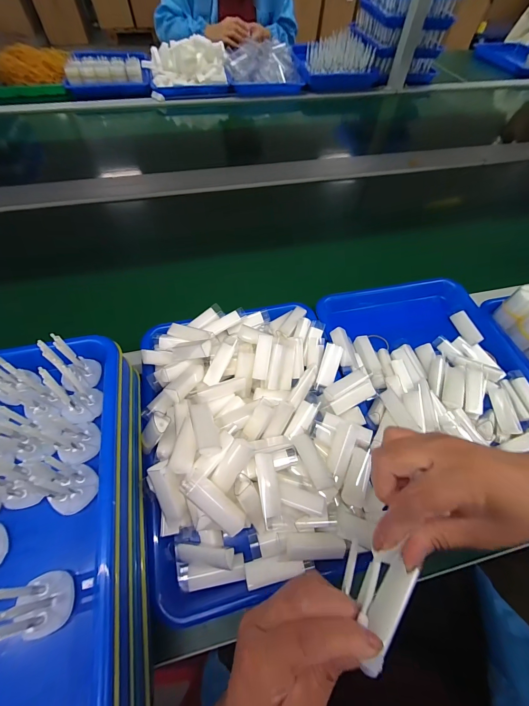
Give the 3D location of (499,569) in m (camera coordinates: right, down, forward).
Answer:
(0.421, 0.388, 0.534)

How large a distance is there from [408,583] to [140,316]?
183.2 cm

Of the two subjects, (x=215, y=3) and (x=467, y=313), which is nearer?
(x=467, y=313)

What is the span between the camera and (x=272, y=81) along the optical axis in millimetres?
927

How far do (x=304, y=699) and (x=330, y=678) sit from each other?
18 millimetres

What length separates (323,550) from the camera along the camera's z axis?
0.28 meters

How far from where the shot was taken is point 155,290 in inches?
73.63

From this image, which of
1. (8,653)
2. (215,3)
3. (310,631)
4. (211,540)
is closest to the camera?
(310,631)

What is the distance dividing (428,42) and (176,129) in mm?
878

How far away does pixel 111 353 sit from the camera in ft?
1.01

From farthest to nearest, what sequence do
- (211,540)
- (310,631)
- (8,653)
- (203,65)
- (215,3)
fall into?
(215,3) → (203,65) → (211,540) → (8,653) → (310,631)

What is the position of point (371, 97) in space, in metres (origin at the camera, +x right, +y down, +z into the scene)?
(0.363, -0.866, 1.012)

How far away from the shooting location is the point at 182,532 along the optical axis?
29.6 cm

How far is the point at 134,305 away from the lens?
1.72m

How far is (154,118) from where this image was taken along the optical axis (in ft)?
3.46

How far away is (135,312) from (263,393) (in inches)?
62.30

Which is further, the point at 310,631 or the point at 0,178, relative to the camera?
the point at 0,178

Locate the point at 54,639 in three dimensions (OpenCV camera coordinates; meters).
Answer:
(-0.145, 0.198, 0.207)

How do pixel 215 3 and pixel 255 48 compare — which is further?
pixel 215 3

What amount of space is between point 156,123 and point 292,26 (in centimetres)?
69.5

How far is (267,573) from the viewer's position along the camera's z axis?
271 millimetres

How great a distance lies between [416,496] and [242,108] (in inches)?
47.95

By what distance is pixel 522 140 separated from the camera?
5.447ft
